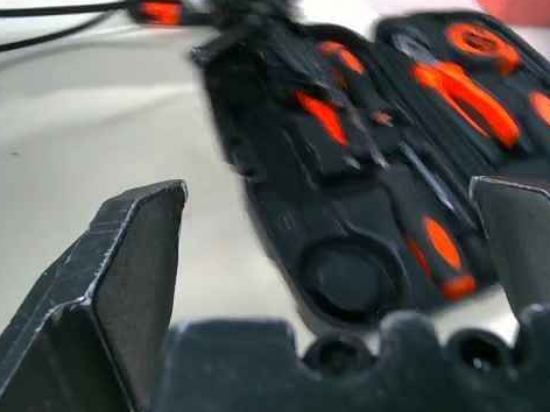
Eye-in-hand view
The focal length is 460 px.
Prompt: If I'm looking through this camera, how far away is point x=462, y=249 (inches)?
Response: 10.0 in

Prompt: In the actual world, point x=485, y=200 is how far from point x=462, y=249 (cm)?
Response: 17.2 cm

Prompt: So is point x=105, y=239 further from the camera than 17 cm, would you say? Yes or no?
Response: no

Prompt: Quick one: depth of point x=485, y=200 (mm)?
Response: 95 mm

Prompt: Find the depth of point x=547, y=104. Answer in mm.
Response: 320 mm

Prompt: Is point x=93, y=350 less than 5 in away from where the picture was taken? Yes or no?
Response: yes

